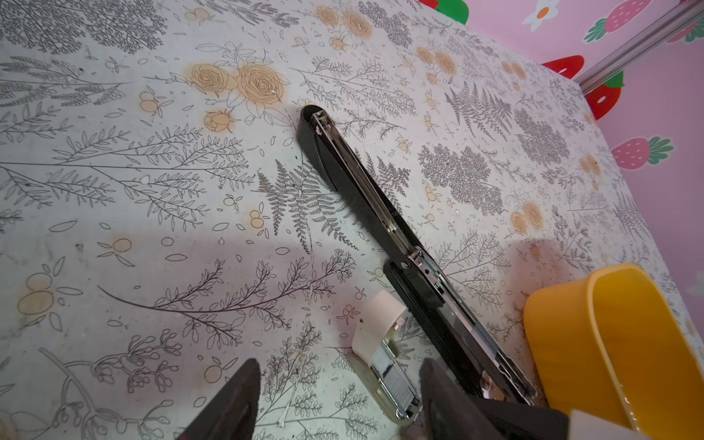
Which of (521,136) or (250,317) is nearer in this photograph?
(250,317)

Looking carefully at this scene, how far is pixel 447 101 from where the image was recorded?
337 millimetres

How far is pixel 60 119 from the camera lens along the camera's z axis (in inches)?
6.10

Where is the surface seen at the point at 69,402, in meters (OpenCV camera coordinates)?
(-0.135, 0.079, 0.121)

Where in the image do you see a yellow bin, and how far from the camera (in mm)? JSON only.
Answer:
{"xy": [564, 342], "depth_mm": 220}

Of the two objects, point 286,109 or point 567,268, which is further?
point 567,268

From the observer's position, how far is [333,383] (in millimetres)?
171

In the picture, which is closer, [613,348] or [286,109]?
[286,109]

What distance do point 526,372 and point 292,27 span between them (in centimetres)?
40.9

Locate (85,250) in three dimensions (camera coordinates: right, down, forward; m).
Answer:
(-0.147, 0.011, 0.141)

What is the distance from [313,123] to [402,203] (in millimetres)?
112

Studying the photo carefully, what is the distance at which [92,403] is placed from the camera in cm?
12.4

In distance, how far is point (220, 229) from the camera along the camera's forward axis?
0.173 metres

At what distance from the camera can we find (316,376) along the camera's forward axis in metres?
0.168

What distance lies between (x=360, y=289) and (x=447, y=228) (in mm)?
125

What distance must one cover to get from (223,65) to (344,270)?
19.6cm

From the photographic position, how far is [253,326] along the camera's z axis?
16.3 cm

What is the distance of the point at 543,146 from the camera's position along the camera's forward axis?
41.1cm
